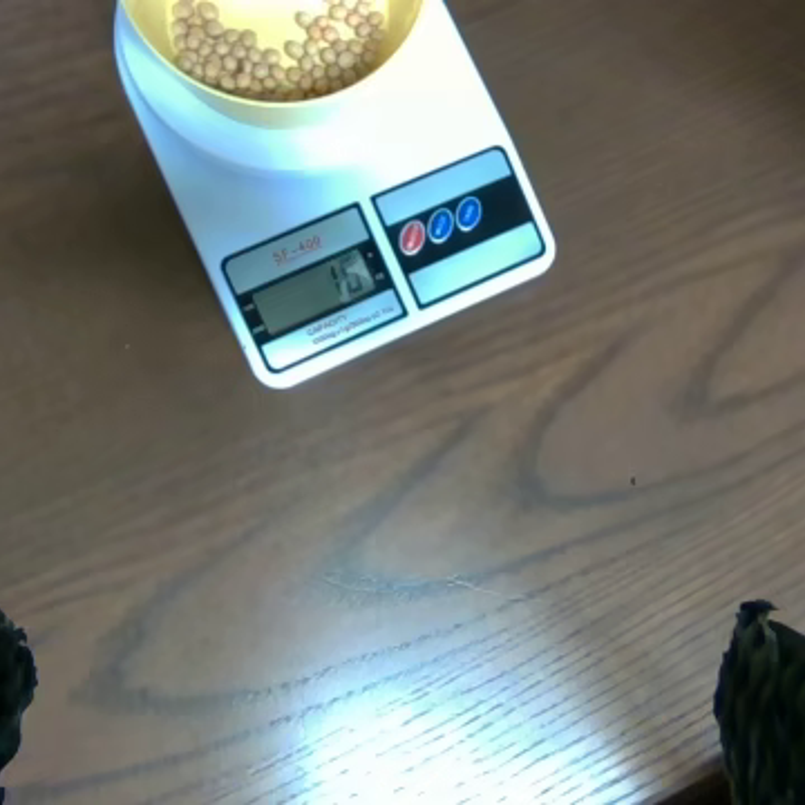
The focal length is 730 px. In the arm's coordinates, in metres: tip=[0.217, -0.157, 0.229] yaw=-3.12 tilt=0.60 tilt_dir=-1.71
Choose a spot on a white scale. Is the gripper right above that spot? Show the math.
White scale: at (363, 215)
Going straight down, the gripper lands at: (320, 549)
Offset right in the image ≈ 0.015 m
Offset up in the image ≈ 0.149 m
Image right, in the arm's axes = (cos(yaw), sin(yaw)) = (cos(-3.12), sin(-3.12)) = (-1.000, -0.022)
Image up, in the arm's axes = (-sin(yaw), cos(yaw)) = (0.022, -1.000)
Move = offset right × image right + offset up × image up = 0.015 × (-1.000, -0.022) + 0.149 × (0.022, -1.000) = (-0.012, -0.149) m
New position = tip + move = (0.217, -0.157) + (-0.012, -0.149) = (0.205, -0.306) m
Distance to move = √((-0.012)² + (-0.149)²) = 0.149 m
Lined up (within 0.02 m)? 0.149 ≥ 0.02, so no
